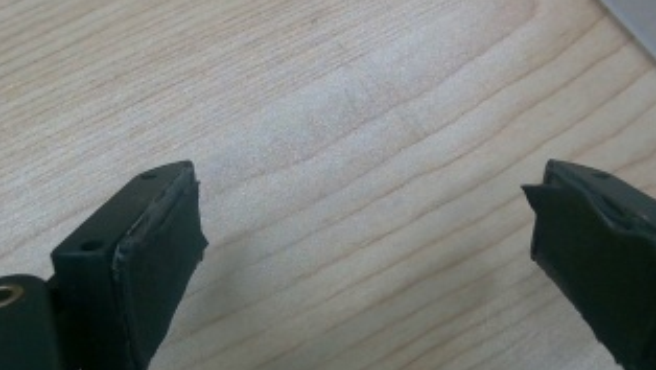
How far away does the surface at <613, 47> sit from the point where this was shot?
The depth is 13.6 centimeters.
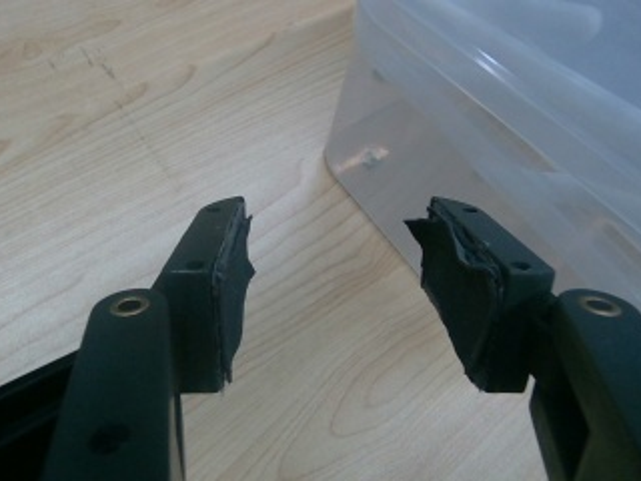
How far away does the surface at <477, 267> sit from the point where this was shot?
The depth is 8.7 centimeters.
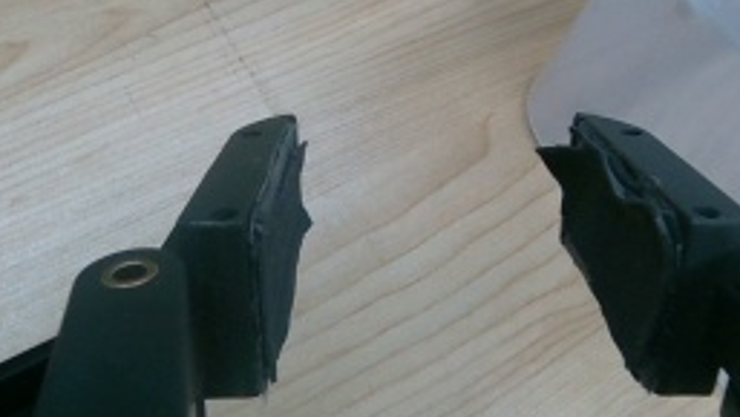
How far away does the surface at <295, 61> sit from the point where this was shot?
The depth is 22.5 centimeters.
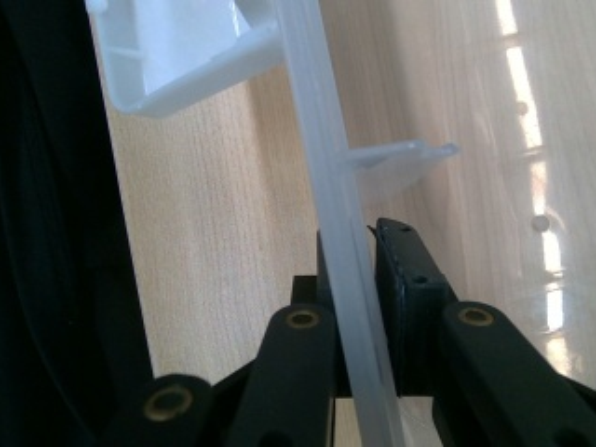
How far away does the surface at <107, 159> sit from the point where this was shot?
The depth is 17.9 centimeters.
